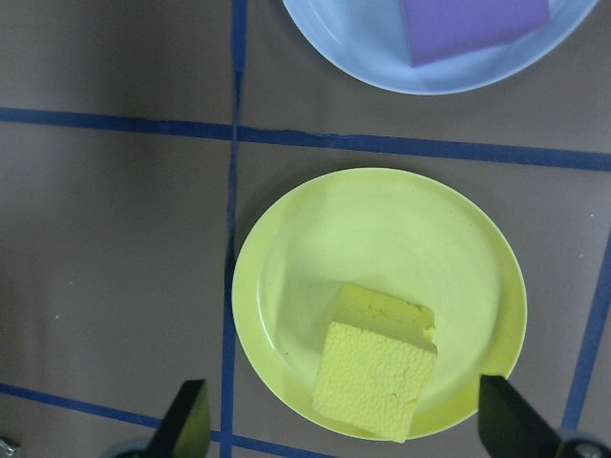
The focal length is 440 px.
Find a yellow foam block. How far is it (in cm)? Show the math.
Pixel: (374, 374)
Edges: (355, 426), (396, 300)
Size in pixels = sqrt((396 - 355)^2 + (426 - 300)^2) = 133 px
Actual size ≈ 8.4 cm
Depth = focal length * actual size / size in pixels = 440 * 8.4 / 133 = 27.8 cm
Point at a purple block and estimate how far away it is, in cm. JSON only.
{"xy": [444, 28], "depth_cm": 25.3}
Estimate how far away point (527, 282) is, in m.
0.291
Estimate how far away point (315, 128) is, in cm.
29.3
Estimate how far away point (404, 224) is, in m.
0.293
